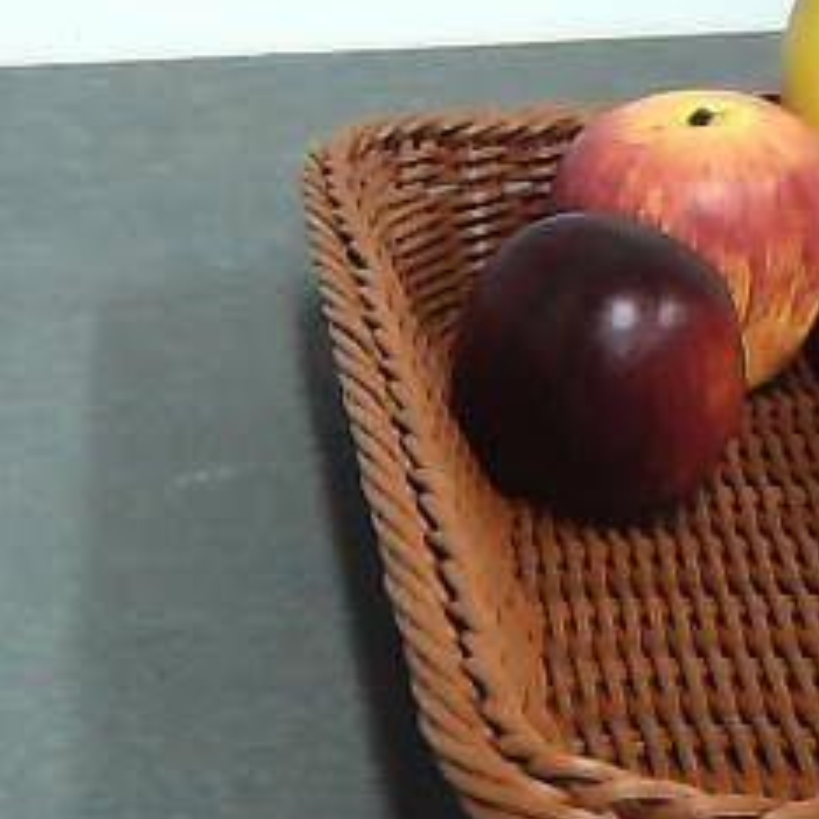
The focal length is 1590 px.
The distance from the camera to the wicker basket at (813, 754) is twenty-nine centimetres.
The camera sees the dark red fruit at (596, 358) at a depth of thirty-three centimetres.
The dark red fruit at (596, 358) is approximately six centimetres in width.
